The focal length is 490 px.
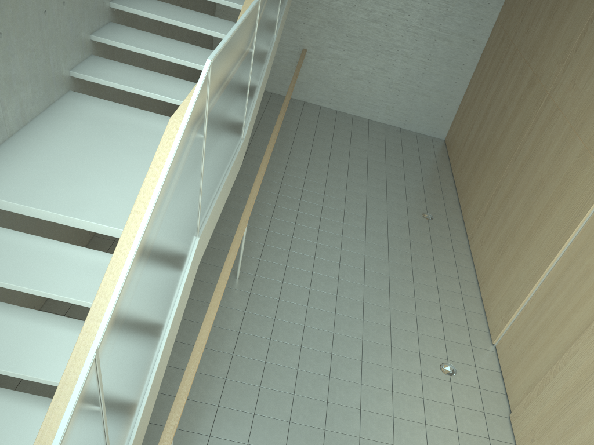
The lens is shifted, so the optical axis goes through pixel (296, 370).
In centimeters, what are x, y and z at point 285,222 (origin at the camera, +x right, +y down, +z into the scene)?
(-15, -196, 653)

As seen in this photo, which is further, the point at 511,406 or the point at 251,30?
the point at 511,406

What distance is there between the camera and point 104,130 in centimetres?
391

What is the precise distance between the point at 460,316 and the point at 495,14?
5.89m

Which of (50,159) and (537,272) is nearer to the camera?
(50,159)

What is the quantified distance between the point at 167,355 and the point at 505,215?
503 centimetres

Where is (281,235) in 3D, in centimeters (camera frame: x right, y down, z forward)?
(-20, -172, 630)

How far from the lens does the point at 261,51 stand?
414cm

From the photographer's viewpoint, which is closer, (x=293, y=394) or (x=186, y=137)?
(x=186, y=137)

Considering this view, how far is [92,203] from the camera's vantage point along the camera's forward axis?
10.6ft

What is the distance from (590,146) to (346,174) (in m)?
3.87

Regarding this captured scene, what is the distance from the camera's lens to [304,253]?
20.2 ft

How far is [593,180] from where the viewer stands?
14.8ft

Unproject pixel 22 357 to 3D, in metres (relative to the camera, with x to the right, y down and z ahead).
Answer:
(-1.50, -0.07, 2.69)

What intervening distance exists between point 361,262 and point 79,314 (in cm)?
340

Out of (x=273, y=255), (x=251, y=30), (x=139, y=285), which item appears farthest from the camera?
(x=273, y=255)

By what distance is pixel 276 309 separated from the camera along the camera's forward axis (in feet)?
17.5

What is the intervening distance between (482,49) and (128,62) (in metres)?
6.42

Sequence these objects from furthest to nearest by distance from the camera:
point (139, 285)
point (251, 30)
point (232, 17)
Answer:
point (232, 17) → point (251, 30) → point (139, 285)

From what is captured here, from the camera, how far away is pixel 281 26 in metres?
5.04

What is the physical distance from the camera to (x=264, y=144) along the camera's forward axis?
7.92 meters

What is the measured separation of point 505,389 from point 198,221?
3.78 meters

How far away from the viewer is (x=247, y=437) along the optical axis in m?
4.17
